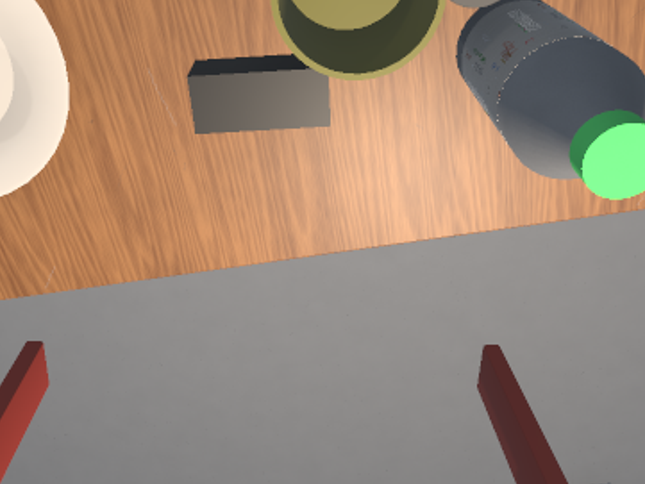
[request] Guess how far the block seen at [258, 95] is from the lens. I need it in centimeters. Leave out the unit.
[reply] 35.1
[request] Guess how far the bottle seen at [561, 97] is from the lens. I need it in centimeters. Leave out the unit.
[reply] 26.2
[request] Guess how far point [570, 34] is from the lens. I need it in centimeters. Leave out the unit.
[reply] 28.4
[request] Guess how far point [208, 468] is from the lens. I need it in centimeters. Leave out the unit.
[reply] 177.5
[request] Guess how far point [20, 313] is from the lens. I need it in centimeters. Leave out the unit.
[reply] 150.2
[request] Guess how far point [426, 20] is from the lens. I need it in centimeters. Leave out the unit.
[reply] 29.3
